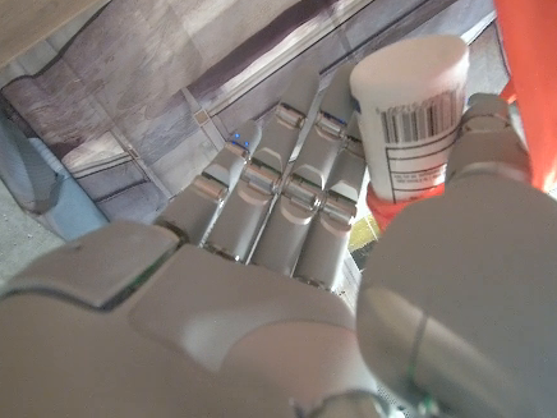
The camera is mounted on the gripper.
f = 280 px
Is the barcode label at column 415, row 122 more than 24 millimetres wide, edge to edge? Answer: no
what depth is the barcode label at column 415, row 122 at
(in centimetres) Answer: About 9.1 centimetres from the camera.
